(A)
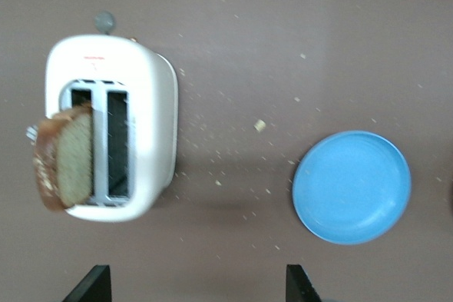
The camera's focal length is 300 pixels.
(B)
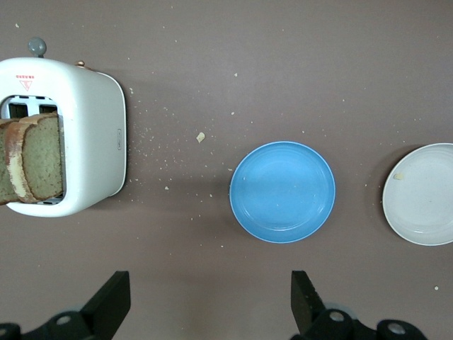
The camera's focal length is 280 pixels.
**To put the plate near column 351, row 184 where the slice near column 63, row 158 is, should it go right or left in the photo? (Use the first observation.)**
Left

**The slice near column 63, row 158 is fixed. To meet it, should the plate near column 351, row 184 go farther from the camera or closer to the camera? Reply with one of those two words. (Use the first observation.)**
Closer

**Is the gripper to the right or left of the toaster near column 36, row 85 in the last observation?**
Right

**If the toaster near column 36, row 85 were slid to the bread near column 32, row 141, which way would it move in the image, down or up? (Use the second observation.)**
Down

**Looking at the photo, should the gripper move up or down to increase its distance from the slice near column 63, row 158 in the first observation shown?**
Down

